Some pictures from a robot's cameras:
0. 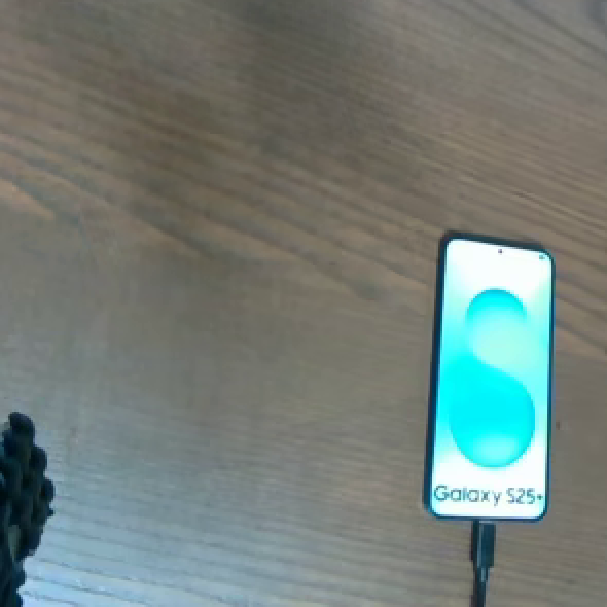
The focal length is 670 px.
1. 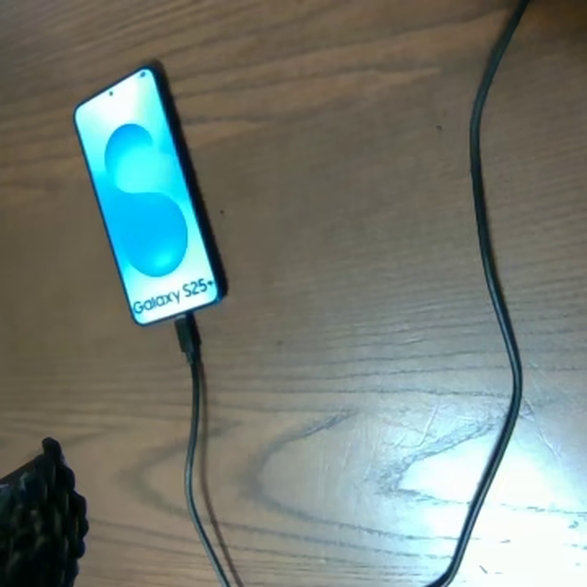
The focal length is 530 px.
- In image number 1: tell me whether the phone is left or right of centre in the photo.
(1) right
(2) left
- 2
